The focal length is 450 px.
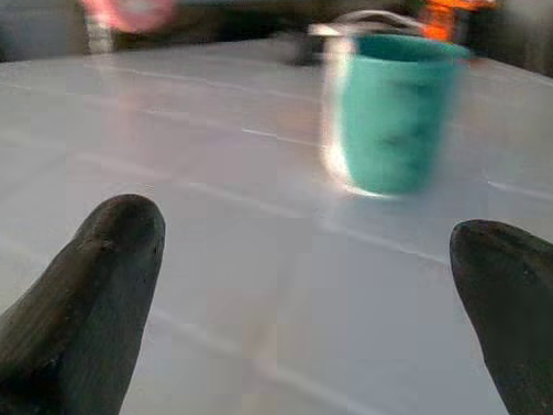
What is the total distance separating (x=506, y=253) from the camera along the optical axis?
8.3 cm

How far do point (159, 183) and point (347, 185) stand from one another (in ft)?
0.432

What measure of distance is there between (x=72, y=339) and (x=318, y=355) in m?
0.144

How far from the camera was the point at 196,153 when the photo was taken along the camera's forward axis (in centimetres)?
35.6

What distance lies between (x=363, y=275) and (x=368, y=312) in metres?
0.026

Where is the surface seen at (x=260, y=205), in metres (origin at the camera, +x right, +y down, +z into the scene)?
(-0.011, -0.001, 0.290)

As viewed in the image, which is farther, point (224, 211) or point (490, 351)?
point (224, 211)

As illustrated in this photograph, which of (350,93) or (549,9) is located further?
(549,9)

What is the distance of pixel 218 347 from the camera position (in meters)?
0.192

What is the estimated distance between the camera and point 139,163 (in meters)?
0.342

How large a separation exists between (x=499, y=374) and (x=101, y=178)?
295mm

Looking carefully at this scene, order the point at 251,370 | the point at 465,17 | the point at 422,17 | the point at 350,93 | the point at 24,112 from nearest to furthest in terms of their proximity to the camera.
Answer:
the point at 251,370 → the point at 350,93 → the point at 24,112 → the point at 465,17 → the point at 422,17

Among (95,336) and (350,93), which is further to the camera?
(350,93)

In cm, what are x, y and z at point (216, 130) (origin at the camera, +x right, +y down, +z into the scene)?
(-5.4, -6.9, 39.8)

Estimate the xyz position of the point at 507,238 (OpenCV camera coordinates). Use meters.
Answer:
(0.045, 0.006, 0.086)

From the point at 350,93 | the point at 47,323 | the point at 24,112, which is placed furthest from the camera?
the point at 24,112

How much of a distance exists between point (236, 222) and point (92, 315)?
0.207 meters

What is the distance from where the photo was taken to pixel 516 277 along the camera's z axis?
0.257 feet

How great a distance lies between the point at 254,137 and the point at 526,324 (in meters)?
0.325

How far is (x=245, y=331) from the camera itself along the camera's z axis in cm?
20.0

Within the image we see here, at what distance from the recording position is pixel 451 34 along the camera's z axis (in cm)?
58.8

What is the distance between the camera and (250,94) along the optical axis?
484 mm

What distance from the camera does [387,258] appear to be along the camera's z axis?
24.4 cm
